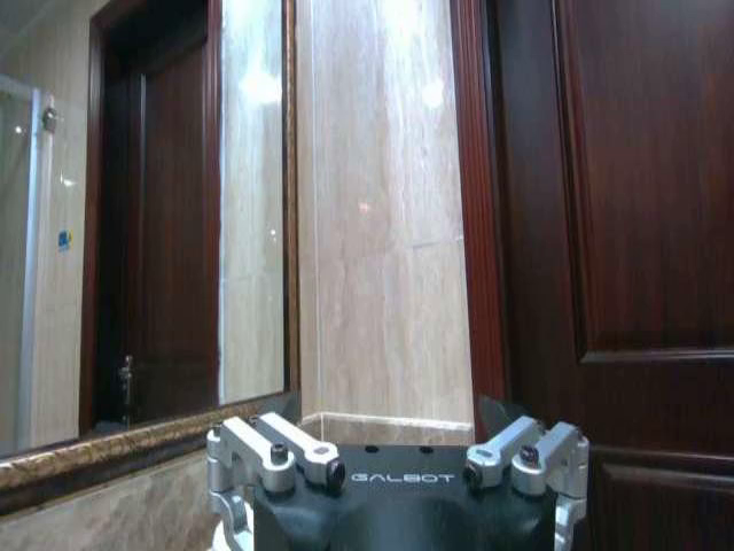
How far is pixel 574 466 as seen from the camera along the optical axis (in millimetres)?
139

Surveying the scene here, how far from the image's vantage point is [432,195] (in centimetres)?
82.4

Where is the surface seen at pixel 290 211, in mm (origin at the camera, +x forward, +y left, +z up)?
(851, 179, 118)

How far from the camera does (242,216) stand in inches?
43.03

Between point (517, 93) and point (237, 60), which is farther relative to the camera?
point (237, 60)

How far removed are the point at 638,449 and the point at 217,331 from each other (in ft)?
3.415

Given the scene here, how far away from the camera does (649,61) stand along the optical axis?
71.5cm

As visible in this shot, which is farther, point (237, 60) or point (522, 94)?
point (237, 60)

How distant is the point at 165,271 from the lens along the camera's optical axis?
4.401 ft

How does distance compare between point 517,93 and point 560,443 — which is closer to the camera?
point 560,443

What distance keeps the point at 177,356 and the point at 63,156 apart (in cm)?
97.3

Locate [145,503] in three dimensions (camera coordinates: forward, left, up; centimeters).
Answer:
(52.9, 32.0, -23.9)

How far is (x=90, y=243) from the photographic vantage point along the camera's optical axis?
1402mm

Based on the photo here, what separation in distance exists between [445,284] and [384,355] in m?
0.185

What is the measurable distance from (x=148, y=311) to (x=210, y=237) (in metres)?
0.452

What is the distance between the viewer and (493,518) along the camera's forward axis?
106 millimetres

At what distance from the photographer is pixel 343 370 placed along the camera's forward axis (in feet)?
2.933

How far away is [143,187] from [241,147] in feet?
1.941

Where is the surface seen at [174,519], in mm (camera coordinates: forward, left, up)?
(564, 296, -273)

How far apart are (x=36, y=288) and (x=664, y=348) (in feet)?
7.450

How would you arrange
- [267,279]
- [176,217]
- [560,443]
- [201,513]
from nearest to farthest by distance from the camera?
[560,443] < [201,513] < [267,279] < [176,217]

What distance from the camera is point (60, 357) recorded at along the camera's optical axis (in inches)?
61.23

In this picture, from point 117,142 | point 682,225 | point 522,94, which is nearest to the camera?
point 682,225
